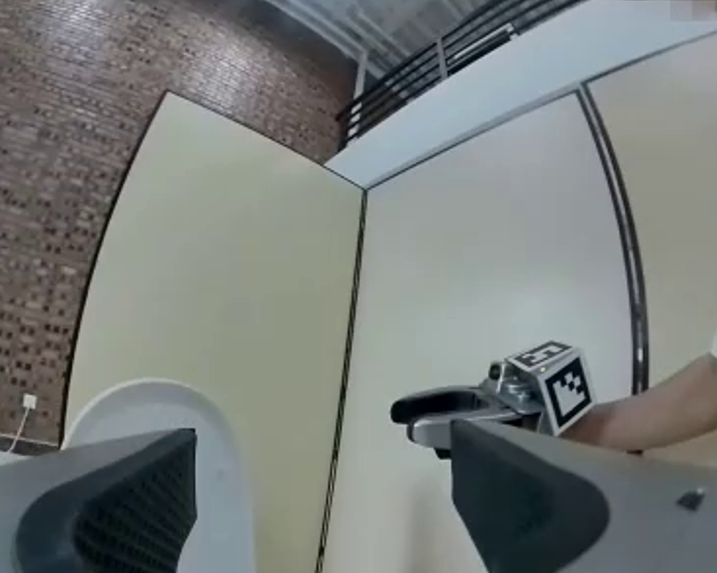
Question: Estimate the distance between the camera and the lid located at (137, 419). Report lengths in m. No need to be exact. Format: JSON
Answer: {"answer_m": 0.4}

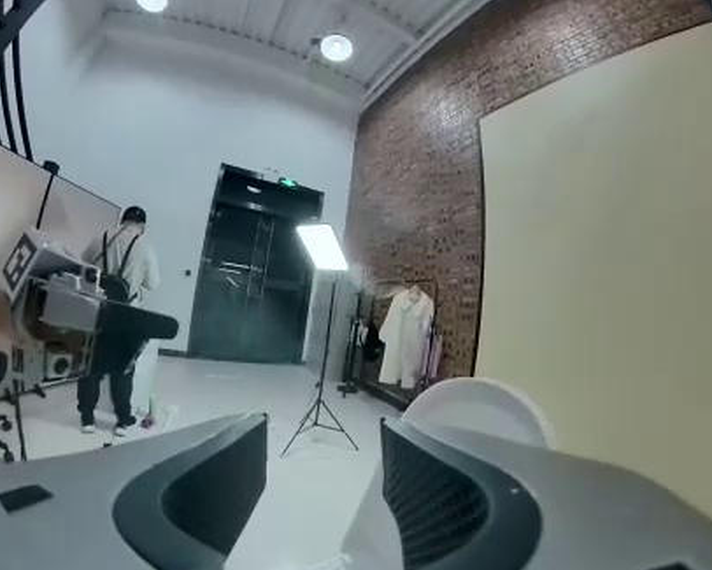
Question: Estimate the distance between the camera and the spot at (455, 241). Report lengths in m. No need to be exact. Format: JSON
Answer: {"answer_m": 2.7}

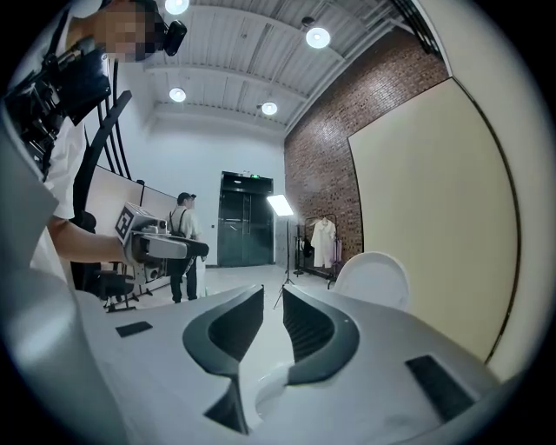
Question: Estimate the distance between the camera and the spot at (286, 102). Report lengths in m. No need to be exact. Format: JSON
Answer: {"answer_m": 3.8}

